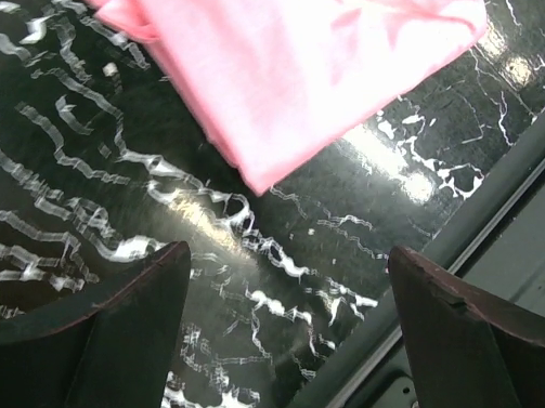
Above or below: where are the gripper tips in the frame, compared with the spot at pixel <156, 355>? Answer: above
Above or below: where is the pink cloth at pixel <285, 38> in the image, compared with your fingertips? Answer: above
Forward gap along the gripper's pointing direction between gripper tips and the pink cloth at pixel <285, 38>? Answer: roughly 5.8 in
